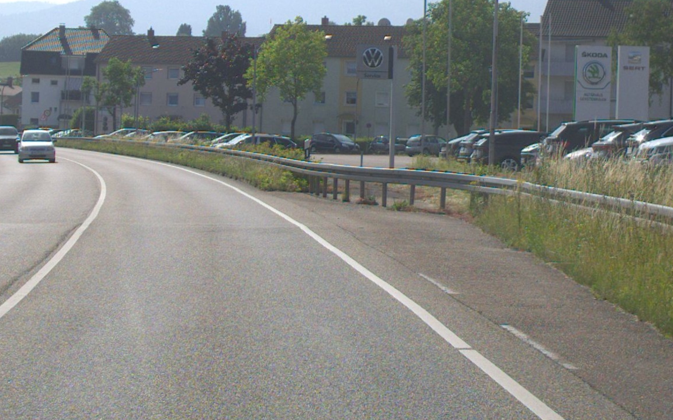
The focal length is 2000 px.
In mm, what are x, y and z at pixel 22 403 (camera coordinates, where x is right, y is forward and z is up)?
(-1795, 11432, -1100)

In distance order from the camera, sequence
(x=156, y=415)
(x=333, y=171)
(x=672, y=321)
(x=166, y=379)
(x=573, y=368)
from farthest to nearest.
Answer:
(x=333, y=171)
(x=672, y=321)
(x=573, y=368)
(x=166, y=379)
(x=156, y=415)

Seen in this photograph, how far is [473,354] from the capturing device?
1416 cm

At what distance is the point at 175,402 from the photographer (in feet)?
37.8

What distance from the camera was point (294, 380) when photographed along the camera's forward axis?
41.5ft

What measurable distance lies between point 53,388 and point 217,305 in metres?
5.76

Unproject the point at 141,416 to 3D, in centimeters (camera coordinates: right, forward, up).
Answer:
(-106, 1084, -111)

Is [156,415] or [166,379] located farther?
[166,379]

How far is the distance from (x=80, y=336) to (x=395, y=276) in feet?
24.0

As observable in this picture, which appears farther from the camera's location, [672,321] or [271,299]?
[271,299]

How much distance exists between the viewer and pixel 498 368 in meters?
13.3

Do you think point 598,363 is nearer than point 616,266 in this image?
Yes

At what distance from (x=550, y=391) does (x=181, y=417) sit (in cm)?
246

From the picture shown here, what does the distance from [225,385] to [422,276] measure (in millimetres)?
9811

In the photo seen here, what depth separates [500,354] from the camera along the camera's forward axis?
14217 mm

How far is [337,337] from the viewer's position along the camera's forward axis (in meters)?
15.3

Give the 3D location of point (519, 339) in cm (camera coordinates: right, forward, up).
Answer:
(139, 1537, -99)

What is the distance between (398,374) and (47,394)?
2.41 m

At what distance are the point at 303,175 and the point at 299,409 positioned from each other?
41.3 meters

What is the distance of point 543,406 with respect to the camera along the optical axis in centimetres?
1150

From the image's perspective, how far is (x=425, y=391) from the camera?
40.0 ft

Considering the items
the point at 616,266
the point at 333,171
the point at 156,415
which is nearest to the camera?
the point at 156,415

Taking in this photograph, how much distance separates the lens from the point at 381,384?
12.5 metres
